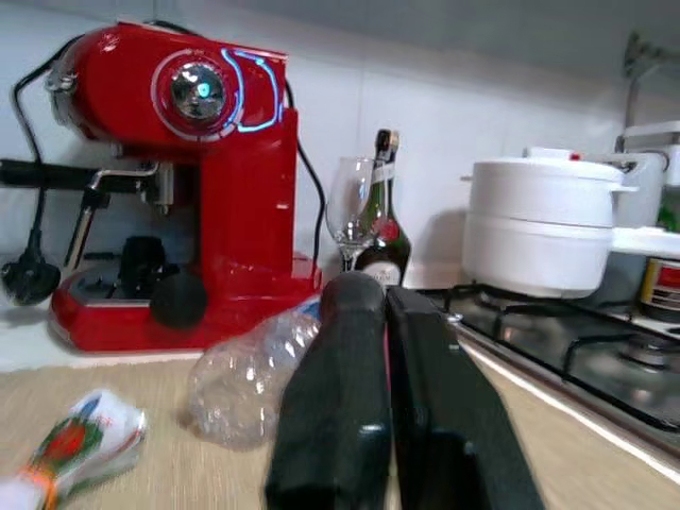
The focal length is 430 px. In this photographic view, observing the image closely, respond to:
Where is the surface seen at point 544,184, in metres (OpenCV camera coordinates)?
(0.258, -0.089, 0.545)

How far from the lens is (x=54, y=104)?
402 mm

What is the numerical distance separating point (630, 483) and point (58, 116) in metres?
0.553

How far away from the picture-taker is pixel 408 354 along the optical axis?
0.072m

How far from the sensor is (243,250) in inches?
16.70

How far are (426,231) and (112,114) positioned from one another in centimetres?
53.9

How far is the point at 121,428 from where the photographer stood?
0.244m

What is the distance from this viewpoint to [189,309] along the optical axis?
393mm

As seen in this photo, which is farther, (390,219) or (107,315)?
(390,219)

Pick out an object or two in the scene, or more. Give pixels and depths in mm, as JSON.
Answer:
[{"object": "tube packet", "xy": [74, 441], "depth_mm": 222}]

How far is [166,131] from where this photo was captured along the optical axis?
0.379 metres

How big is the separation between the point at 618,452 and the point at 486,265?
32.2cm

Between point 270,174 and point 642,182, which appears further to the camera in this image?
point 642,182

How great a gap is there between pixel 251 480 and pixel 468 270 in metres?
0.473

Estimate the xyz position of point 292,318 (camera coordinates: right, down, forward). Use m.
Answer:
(-0.042, 0.054, 0.356)

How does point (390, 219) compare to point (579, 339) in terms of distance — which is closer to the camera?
point (579, 339)

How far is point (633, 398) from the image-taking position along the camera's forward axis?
37.7 centimetres

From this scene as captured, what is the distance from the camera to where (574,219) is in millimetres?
546
